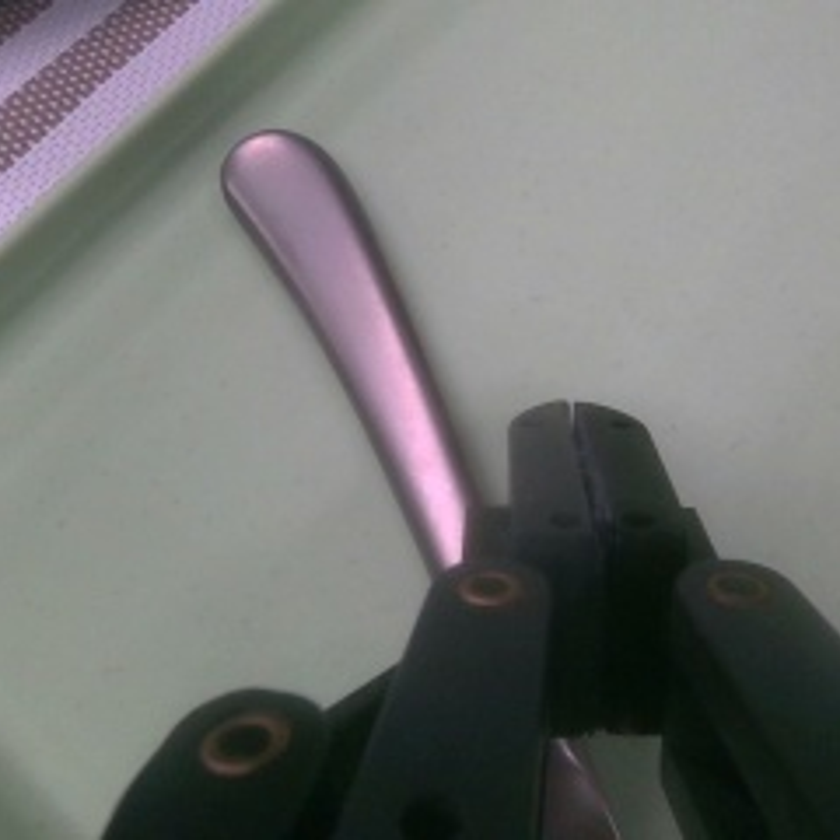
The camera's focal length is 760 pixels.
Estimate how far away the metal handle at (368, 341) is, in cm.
11.7
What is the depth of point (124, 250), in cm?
12.5
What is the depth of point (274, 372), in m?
0.121
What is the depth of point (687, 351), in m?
0.122
